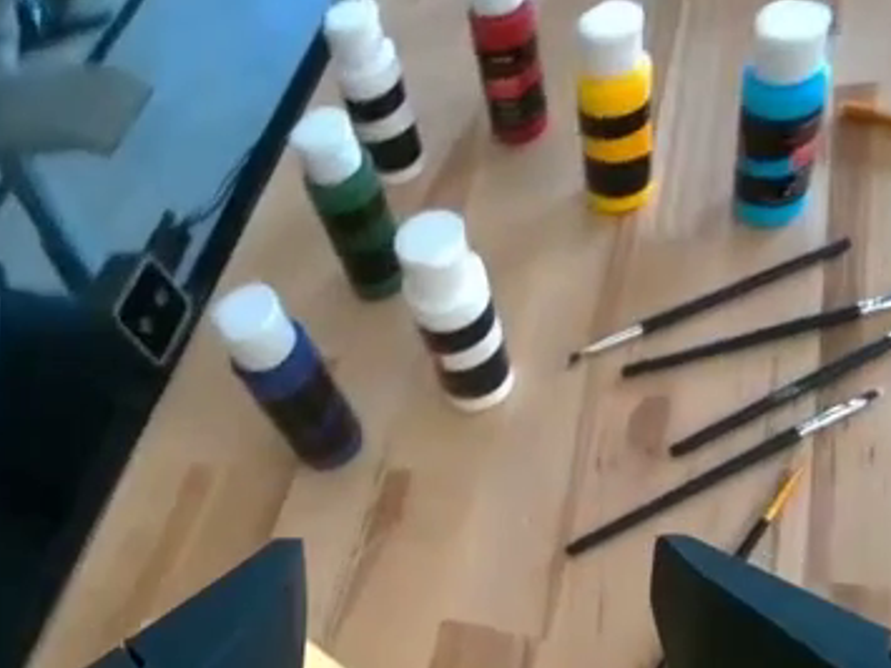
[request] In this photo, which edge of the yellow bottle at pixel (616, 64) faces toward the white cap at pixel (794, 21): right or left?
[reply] right
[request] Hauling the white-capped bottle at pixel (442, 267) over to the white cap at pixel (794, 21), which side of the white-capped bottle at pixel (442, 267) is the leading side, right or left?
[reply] right
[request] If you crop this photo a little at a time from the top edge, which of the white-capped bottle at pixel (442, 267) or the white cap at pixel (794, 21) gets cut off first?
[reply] the white cap
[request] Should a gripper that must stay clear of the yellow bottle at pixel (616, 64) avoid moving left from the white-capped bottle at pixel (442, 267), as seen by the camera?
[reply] no
